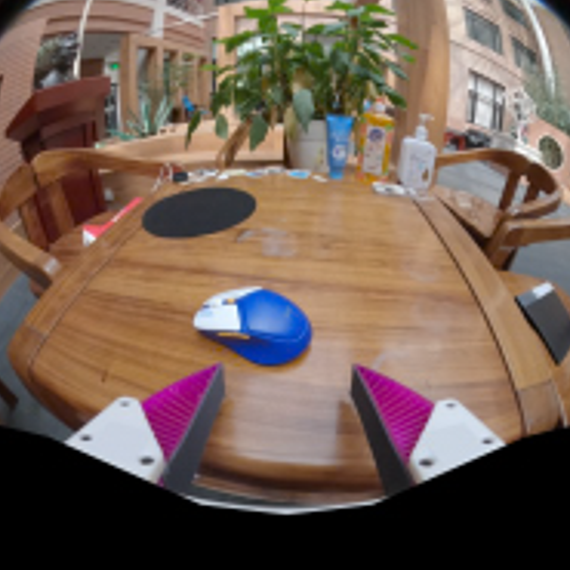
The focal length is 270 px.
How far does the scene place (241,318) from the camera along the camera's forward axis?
0.722ft

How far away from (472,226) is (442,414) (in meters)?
1.01

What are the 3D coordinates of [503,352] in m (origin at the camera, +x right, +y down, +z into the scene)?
(0.239, 0.079, 0.213)

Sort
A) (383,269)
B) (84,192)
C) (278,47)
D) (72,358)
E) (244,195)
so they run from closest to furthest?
(72,358), (383,269), (244,195), (278,47), (84,192)

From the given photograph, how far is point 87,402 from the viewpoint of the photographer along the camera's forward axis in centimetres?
17.2

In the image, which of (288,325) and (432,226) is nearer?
(288,325)

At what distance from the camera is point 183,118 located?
16.997ft

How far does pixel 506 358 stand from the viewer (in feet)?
0.67

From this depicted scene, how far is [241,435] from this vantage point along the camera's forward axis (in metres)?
0.17

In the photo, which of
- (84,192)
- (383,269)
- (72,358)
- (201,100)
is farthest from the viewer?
(201,100)

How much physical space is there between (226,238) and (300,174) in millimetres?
347

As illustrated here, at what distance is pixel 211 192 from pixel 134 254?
0.24m

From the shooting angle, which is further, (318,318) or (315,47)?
(315,47)

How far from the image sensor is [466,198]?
3.501 ft

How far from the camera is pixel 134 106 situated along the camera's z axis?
3822mm

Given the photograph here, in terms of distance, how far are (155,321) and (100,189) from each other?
1.78m

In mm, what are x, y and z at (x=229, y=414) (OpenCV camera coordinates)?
(-42, 99, 186)

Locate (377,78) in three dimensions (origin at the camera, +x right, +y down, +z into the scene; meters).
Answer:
(0.306, -0.674, 0.651)

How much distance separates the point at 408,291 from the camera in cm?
29.8

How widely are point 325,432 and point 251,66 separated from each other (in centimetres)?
136.6

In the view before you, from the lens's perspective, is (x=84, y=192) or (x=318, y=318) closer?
(x=318, y=318)

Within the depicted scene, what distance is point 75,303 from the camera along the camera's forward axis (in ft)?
0.87

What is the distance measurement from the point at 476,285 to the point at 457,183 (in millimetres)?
3287
